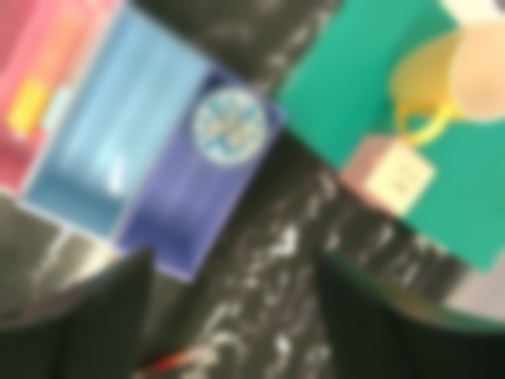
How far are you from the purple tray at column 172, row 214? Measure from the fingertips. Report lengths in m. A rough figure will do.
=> 0.21 metres.
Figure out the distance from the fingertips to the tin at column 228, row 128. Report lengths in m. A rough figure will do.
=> 0.15 metres.
